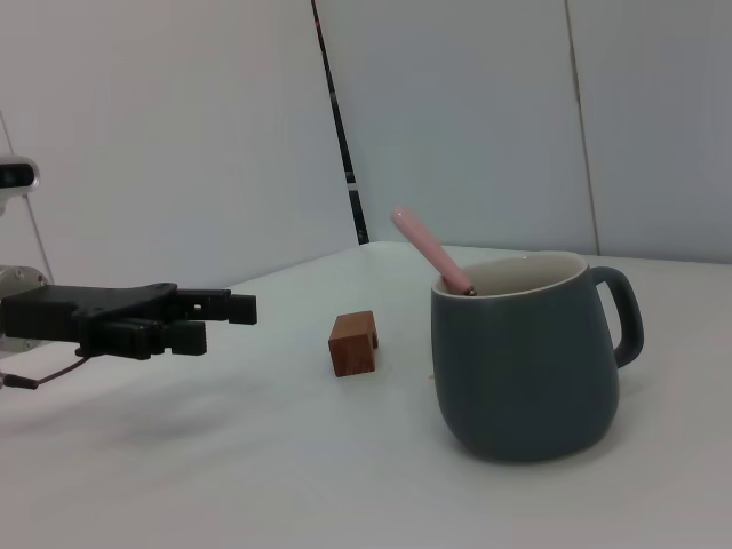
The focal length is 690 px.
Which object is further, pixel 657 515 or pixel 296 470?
pixel 296 470

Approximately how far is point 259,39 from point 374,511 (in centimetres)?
72.6

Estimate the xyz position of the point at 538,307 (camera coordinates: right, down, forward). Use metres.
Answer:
(0.075, 0.014, 0.316)

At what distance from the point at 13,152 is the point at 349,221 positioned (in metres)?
0.438

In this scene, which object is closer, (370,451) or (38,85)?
(370,451)

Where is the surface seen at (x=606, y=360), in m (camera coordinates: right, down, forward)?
(0.114, 0.042, 0.339)

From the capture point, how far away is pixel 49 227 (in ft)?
2.641

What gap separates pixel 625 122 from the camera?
2.085 ft

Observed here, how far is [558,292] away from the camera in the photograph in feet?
1.039

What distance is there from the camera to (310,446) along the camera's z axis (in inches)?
16.32

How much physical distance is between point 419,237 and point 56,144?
59.3 cm

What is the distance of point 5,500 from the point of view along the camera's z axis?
424 millimetres

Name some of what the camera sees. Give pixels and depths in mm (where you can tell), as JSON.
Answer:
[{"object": "cup", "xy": [528, 356], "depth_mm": 322}, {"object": "spoon", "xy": [429, 253]}]

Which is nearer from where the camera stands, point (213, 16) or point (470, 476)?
point (470, 476)

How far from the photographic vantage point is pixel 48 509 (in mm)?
402

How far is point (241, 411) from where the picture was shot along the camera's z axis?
0.490 m

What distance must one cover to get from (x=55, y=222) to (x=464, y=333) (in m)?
0.636

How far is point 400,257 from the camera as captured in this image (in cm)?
89.2
